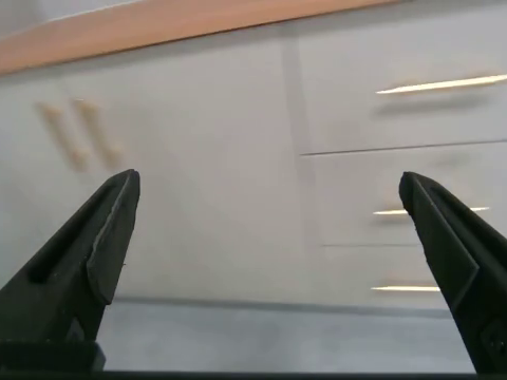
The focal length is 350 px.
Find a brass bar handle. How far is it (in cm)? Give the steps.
Position in the image: (52, 114)
Opposite edges: (43, 102), (85, 170)
Size in pixels = √((85 − 43)² + (170 − 102)²) = 80 px
Actual size ≈ 15.4 cm
Depth = focal length × actual size ÷ size in pixels = 350 × 15.4 ÷ 80 = 67.4 cm
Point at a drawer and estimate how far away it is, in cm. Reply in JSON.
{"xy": [371, 51], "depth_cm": 49.2}
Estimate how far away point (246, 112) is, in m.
0.582
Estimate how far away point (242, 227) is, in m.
0.763
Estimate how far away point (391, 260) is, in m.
0.762
